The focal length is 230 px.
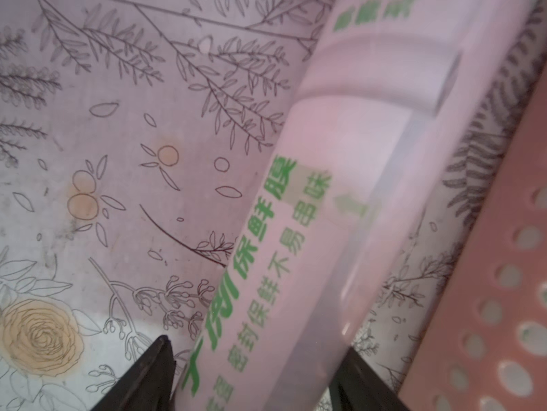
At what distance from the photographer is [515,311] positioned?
8.1 centimetres

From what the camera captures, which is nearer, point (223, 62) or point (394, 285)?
point (223, 62)

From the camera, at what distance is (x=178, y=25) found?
0.083m

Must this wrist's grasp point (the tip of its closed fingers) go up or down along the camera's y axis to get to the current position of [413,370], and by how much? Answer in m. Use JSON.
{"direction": "down", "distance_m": 0.020}

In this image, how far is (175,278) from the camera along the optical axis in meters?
0.099

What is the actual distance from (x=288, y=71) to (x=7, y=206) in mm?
125

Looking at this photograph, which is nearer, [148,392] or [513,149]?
[148,392]

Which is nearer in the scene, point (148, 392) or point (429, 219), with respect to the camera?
point (148, 392)

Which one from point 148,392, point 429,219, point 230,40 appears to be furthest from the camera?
point 429,219

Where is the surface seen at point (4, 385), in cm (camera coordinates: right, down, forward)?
(-13.1, 8.2, 9.7)

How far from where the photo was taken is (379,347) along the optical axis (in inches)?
4.66

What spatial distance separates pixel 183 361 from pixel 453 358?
4.59 inches

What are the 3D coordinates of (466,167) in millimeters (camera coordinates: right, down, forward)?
(82, -15, 107)

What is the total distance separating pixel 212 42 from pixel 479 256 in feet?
0.427

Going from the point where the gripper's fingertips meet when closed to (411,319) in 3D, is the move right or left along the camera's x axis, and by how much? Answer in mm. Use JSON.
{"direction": "right", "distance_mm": 76}

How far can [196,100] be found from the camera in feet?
0.291

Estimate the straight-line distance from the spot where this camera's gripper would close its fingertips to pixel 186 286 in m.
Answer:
0.037

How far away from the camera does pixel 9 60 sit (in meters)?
0.077

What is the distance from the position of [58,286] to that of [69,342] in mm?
27

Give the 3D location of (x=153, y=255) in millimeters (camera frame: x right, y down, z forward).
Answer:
(-53, 21, 96)

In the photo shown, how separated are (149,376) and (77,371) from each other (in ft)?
0.230

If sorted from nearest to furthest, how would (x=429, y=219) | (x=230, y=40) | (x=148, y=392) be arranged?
(x=148, y=392) → (x=230, y=40) → (x=429, y=219)

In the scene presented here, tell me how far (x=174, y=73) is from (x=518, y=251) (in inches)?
5.34

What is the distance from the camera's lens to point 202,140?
0.300 feet

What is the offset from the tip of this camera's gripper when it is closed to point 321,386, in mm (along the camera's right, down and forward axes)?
(24, 0, -21)

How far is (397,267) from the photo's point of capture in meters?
0.112

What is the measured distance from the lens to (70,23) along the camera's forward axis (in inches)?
3.08
